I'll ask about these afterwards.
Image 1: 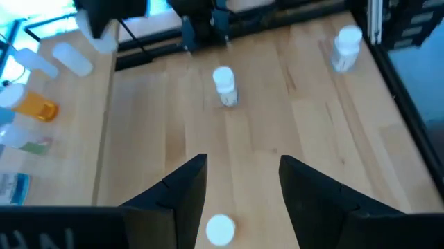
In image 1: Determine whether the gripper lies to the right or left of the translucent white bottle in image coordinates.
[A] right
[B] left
A
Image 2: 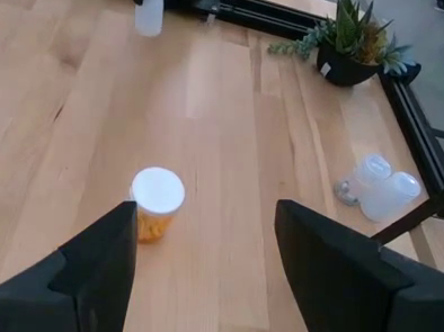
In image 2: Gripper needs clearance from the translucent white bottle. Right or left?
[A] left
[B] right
A
